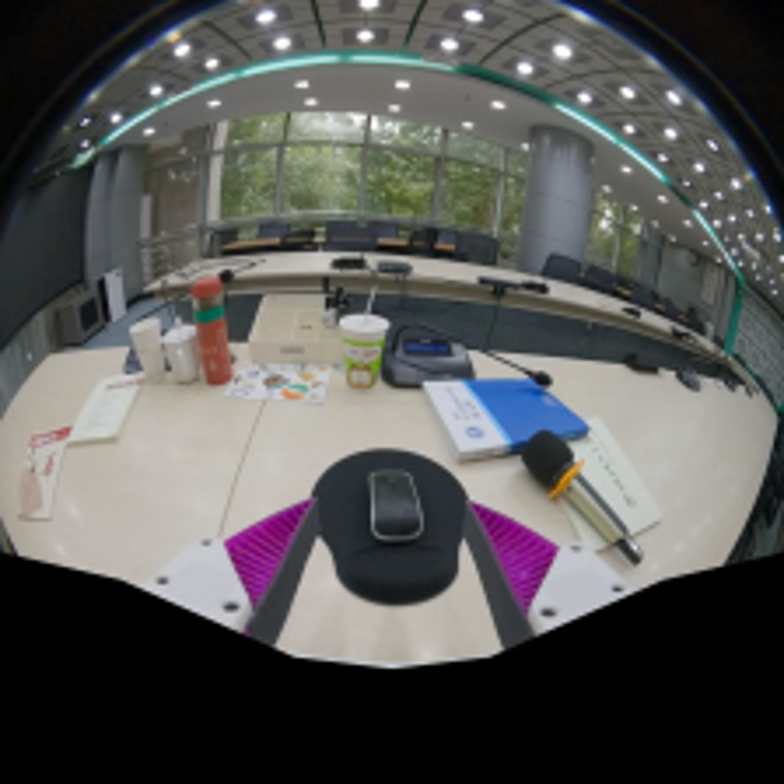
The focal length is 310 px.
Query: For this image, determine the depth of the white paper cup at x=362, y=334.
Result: approximately 0.527 meters
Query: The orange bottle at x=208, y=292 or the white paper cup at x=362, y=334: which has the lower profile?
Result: the white paper cup
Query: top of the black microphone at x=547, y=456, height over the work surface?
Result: approximately 0.070 meters
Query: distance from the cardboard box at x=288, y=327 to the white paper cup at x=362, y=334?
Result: approximately 0.253 meters
